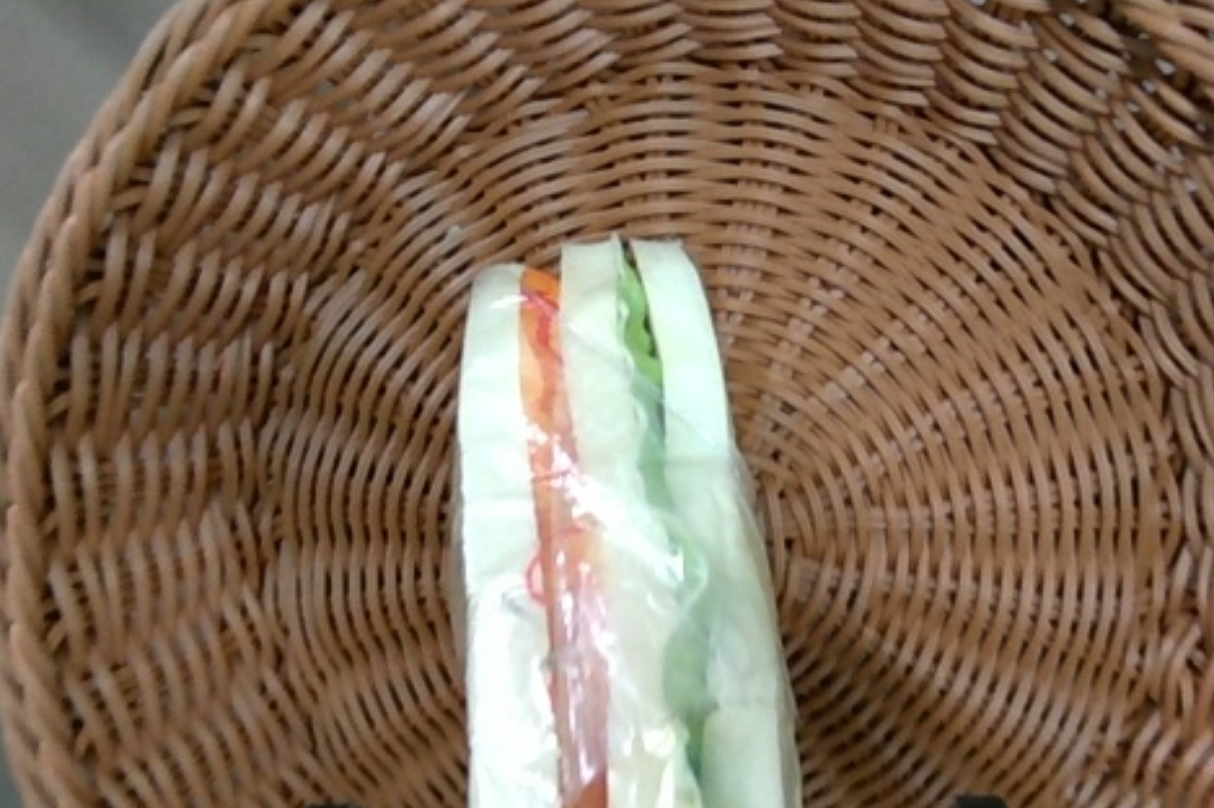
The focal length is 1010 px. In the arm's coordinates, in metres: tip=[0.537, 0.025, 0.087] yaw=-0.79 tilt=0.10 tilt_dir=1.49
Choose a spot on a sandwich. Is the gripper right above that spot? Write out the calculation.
Sandwich: at (632, 669)
Going straight down, the gripper lands at: (650, 768)
Gap right in the image ≈ 0.000 m
Gap up in the image ≈ 0.021 m
Image right, in the arm's axes = (cos(yaw), sin(yaw)) = (cos(-0.79), sin(-0.79)) = (0.704, -0.710)
Image up, in the arm's axes = (-sin(yaw), cos(yaw)) = (0.710, 0.704)
Move = gap right × image right + gap up × image up = 0.000 × (0.704, -0.710) + 0.021 × (0.710, 0.704) = (0.015, 0.015) m
Target = tip + move = (0.537, 0.025) + (0.015, 0.015) = (0.552, 0.040) m
Distance to move = √(0.015² + 0.015²) = 0.021 m
Lined up (within 0.02 m)? 0.021 ≥ 0.02, so no
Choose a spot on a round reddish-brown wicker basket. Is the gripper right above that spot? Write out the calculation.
Round reddish-brown wicker basket: at (1132, 330)
Going straight down, the gripper lands at: (650, 768)
Gap right in the image ≈ 0.100 m
Gap up in the image ≈ 0.071 m
Image right, in the arm's axes = (cos(yaw), sin(yaw)) = (cos(-0.79), sin(-0.79)) = (0.704, -0.710)
Image up, in the arm's axes = (-sin(yaw), cos(yaw)) = (0.710, 0.704)
Move = gap right × image right + gap up × image up = 0.100 × (0.704, -0.710) + 0.071 × (0.710, 0.704) = (0.121, -0.021) m
Target = tip + move = (0.537, 0.025) + (0.121, -0.021) = (0.658, 0.004) m
Distance to move = √(0.121² + (-0.021)²) = 0.123 m
Lined up (within 0.02 m)? 0.123 ≥ 0.02, so no
